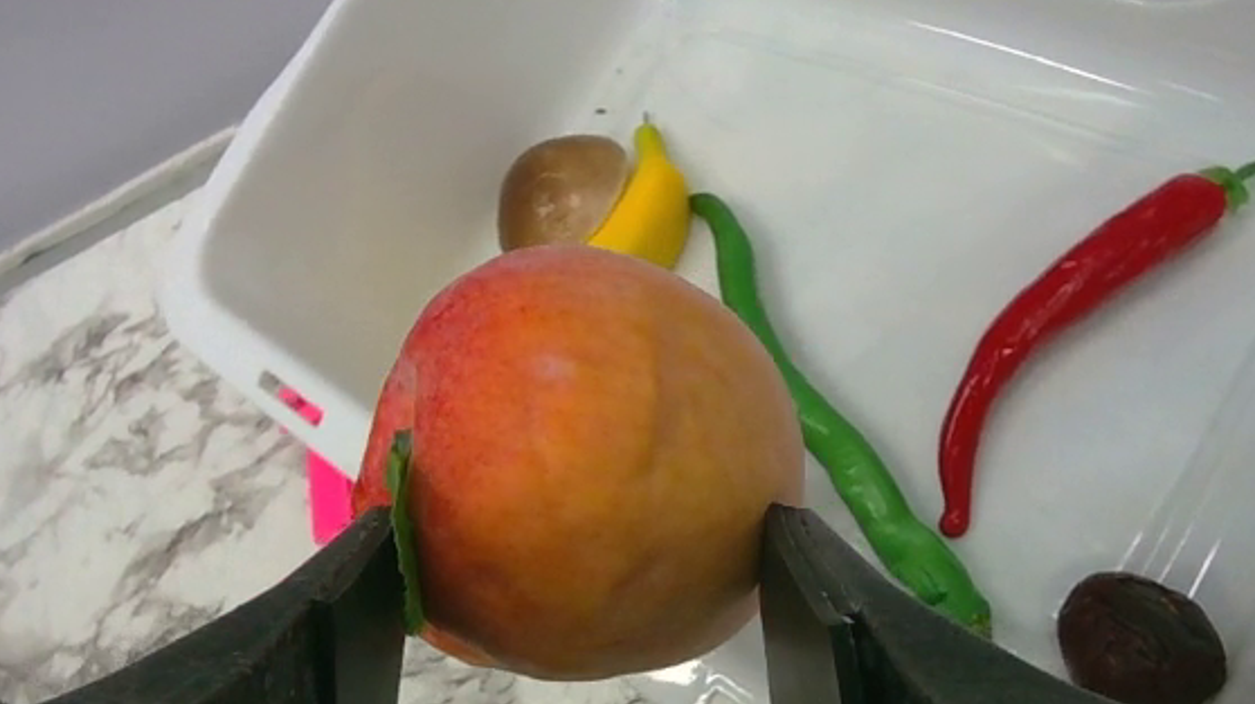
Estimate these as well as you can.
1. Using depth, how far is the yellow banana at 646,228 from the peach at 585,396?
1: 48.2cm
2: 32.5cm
2
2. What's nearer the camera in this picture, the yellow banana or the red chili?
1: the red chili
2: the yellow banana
1
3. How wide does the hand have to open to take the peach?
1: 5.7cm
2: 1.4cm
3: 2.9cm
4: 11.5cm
1
